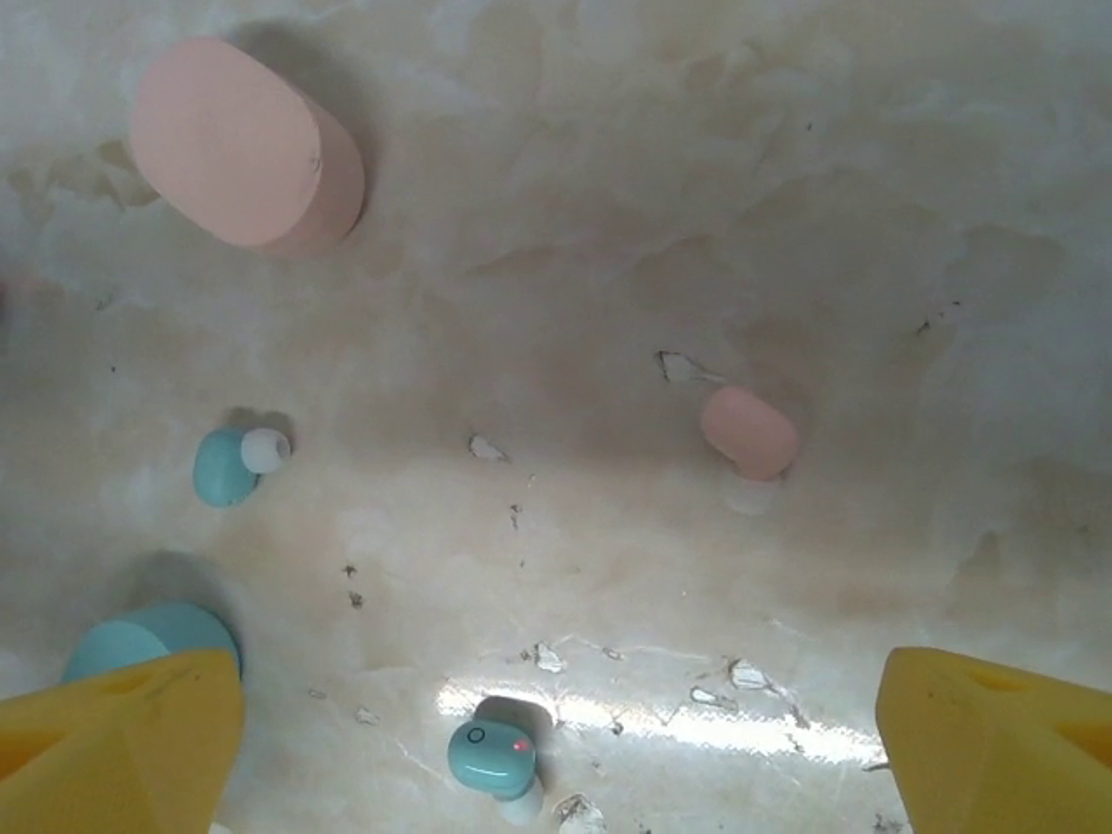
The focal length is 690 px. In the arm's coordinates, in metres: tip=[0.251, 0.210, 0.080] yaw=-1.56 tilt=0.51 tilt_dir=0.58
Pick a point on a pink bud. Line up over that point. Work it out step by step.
Pink bud: pixel (749, 431)
Where the gripper would land: (646, 566)
Gap right in the picture ≈ 0.024 m
Gap up in the picture ≈ 0.032 m
Picture right, in the arm's axes = (cos(yaw), sin(yaw)) = (cos(-1.56), sin(-1.56)) = (0.011, -1.000)
Picture up, in the arm's axes = (-sin(yaw), cos(yaw)) = (1.000, 0.011)
Move = gap right × picture right + gap up × picture up = 0.024 × (0.011, -1.000) + 0.032 × (1.000, 0.011) = (0.032, -0.024) m
New position = tip + move = (0.251, 0.210) + (0.032, -0.024) = (0.283, 0.186) m
Distance to move = √(0.032² + (-0.024)²) = 0.040 m
Lined up before moving (within 0.02 m)? 0.040 ≥ 0.02, so no
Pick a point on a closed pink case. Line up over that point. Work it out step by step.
Closed pink case: pixel (244, 143)
Where the gripper would land: (646, 566)
Gap right in the picture ≈ -0.089 m
Gap up in the picture ≈ 0.099 m
Picture right, in the arm's axes = (cos(yaw), sin(yaw)) = (cos(-1.56), sin(-1.56)) = (0.011, -1.000)
Picture up, in the arm's axes = (-sin(yaw), cos(yaw)) = (1.000, 0.011)
Move = gap right × picture right + gap up × picture up = -0.089 × (0.011, -1.000) + 0.099 × (1.000, 0.011) = (0.098, 0.090) m
New position = tip + move = (0.251, 0.210) + (0.098, 0.090) = (0.349, 0.300) m
Distance to move = √(0.098² + 0.090²) = 0.133 m
Lined up before moving (within 0.02 m)? 0.133 ≥ 0.02, so no
